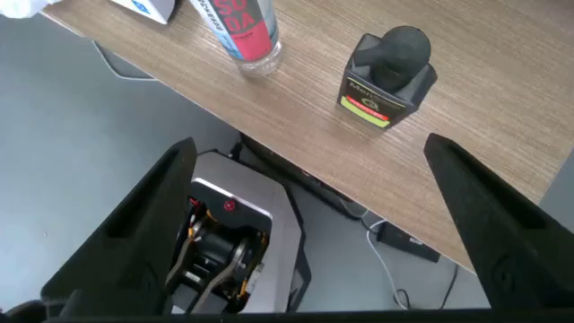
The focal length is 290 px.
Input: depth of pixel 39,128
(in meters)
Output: 1.20m
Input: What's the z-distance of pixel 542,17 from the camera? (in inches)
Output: 12in
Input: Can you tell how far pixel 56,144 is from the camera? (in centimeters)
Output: 118cm
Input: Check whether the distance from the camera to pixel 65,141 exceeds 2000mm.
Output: no
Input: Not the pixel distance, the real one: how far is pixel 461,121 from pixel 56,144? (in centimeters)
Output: 143cm
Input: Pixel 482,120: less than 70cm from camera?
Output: yes
